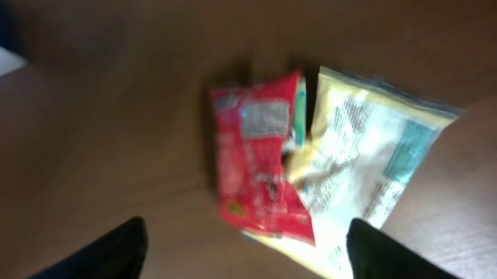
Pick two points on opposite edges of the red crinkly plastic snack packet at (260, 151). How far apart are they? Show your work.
Physical size ≈ 14.1 cm
Edge pixels: (255, 85), (267, 234)
Size in pixels = √((267 - 255)² + (234 - 85)²) = 149 px
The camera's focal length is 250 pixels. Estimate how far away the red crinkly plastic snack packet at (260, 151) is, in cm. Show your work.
Depth = focal length × physical size / size in pixels = 250 × 14.1 / 149 = 23.7 cm
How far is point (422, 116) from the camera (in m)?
0.224
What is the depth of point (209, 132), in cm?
31.7
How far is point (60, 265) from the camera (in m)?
0.060
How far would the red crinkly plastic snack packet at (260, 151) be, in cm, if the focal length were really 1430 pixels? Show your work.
Depth = focal length × physical size / size in pixels = 1430 × 14.1 / 149 = 135.3 cm
